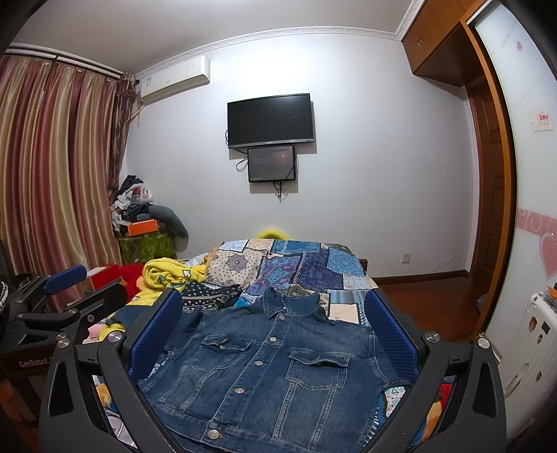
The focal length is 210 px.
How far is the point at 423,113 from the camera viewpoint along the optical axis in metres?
1.417

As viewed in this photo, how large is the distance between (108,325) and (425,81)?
9.497 feet

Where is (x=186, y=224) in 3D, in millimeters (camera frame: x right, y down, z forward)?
(-842, -53, 2028)

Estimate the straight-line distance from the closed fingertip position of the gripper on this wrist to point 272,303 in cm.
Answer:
53.1

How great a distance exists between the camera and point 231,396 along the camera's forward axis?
27.1cm

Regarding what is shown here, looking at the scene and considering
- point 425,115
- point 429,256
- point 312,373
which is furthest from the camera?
point 429,256

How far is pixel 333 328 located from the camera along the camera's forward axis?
1.740 feet

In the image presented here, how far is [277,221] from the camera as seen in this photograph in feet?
6.171

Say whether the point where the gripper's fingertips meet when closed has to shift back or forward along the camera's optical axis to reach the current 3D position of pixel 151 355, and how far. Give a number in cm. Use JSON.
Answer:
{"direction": "back", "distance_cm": 5.9}

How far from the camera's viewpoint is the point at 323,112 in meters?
1.601

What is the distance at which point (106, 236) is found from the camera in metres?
1.588

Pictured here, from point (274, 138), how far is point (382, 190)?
1.020m

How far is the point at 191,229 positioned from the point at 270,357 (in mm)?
1820

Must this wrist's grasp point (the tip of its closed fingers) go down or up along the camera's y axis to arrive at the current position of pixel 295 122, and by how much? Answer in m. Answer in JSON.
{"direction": "up", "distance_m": 0.923}

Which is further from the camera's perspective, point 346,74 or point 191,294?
point 346,74

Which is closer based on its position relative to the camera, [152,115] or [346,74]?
[346,74]

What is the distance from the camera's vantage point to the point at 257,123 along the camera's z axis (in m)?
1.658

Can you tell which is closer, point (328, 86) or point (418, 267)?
point (328, 86)

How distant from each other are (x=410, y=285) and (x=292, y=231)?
128.6cm

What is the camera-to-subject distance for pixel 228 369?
363 millimetres

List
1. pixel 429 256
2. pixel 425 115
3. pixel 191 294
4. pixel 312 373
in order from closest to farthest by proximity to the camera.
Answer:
pixel 312 373 < pixel 191 294 < pixel 425 115 < pixel 429 256

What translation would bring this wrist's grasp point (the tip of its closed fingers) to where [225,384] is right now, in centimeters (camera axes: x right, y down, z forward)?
(-8.4, 24.1, 18.0)

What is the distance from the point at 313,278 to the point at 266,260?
0.260 metres

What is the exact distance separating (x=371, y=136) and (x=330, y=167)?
0.475m

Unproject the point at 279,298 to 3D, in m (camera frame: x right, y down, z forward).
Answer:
(0.025, 0.213, 0.646)

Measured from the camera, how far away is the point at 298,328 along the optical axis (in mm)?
537

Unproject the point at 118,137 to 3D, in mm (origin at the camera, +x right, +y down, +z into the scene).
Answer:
(-1694, -1029, 1779)
